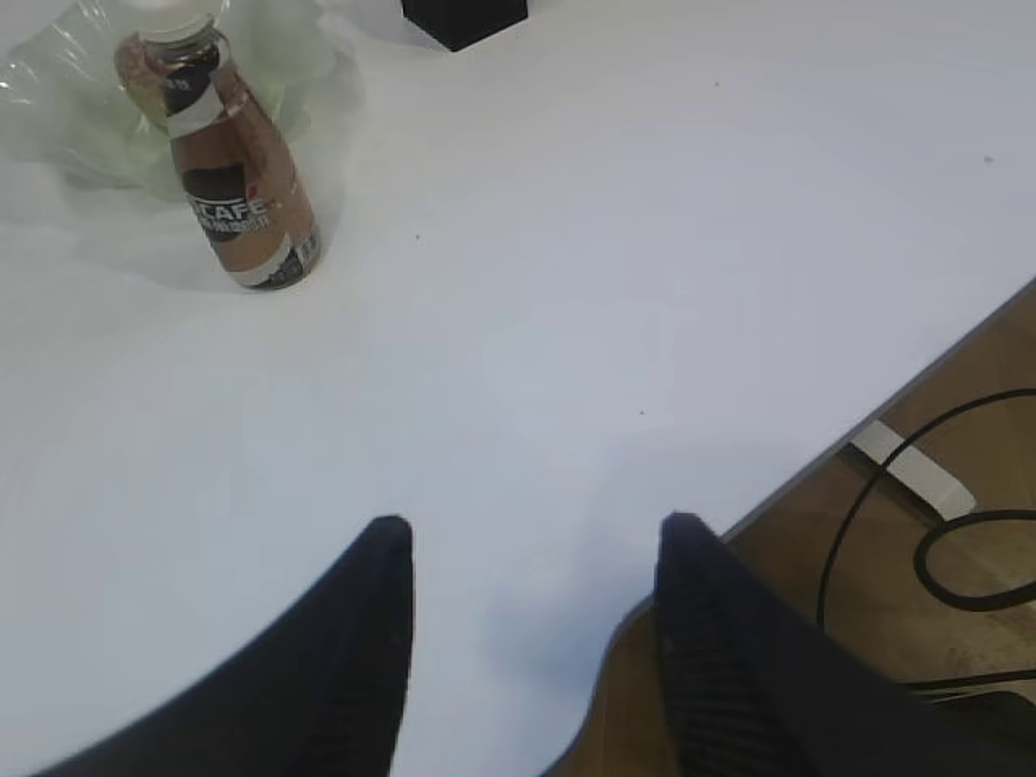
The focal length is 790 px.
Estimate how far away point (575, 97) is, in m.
0.55
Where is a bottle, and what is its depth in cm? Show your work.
Position in the image: (232, 157)
Endpoints: (174, 155), (269, 118)
Span in pixels = sqrt((269 - 174)**2 + (155 - 118)**2) = 102 px
Real span ~ 4.9 cm
Distance from the camera = focal length * real span / span in pixels = 790 * 4.9 / 102 = 38.0 cm
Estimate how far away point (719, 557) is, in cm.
10.3
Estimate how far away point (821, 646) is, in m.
0.08
